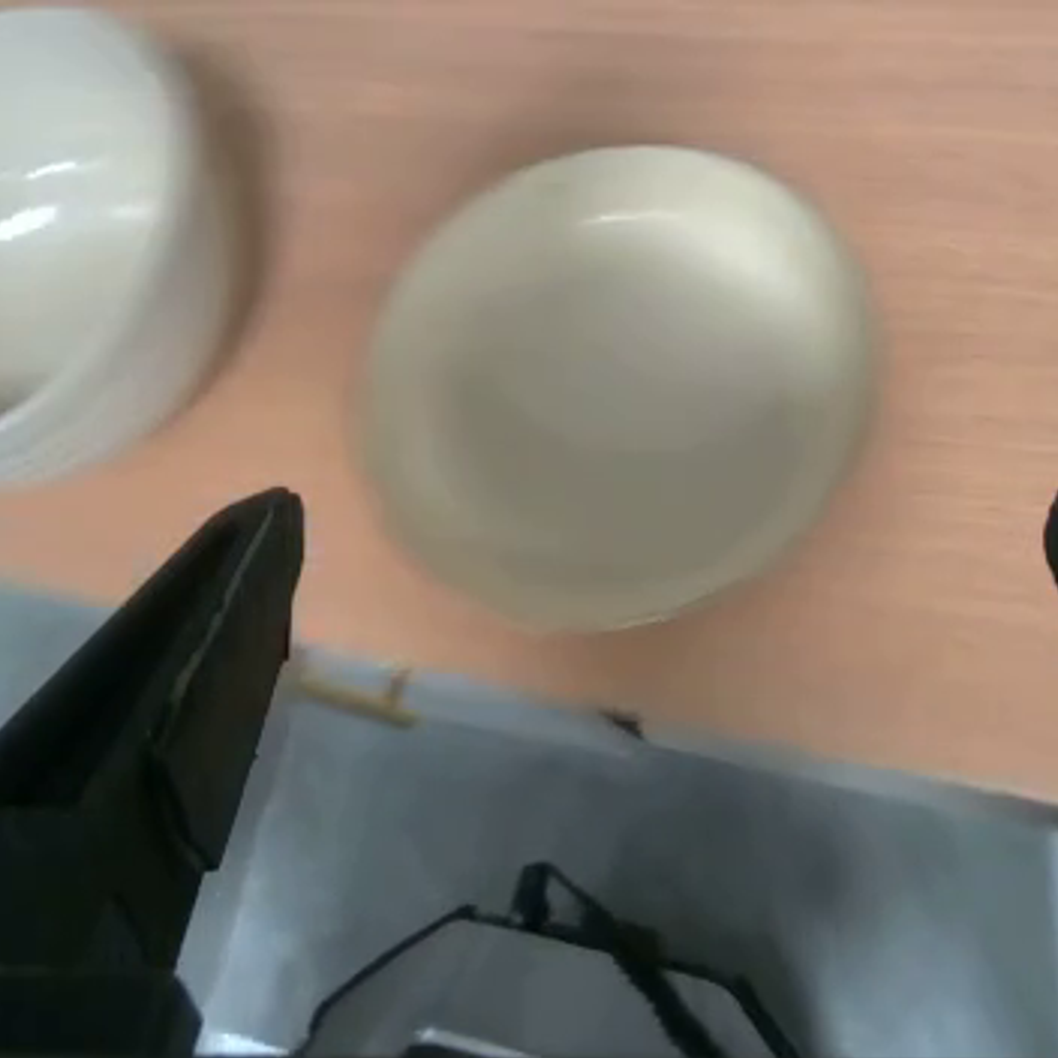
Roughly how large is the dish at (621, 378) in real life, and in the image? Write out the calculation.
Physical span ≈ 15.4 cm
Edge pixels: (463, 589), (771, 178)
Span in pixels = √((771 − 463)² + (589 − 178)²) = 514 px
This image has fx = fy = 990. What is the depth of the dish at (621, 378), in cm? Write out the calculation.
Distance from the camera = focal length × physical span / span in pixels = 990 × 15.4 / 514 = 29.7 cm
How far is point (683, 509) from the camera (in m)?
0.278
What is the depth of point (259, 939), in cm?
105.9
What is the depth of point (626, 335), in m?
0.304
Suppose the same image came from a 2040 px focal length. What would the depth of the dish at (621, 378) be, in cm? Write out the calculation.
Distance from the camera = focal length × physical span / span in pixels = 2040 × 15.4 / 514 = 61.1 cm
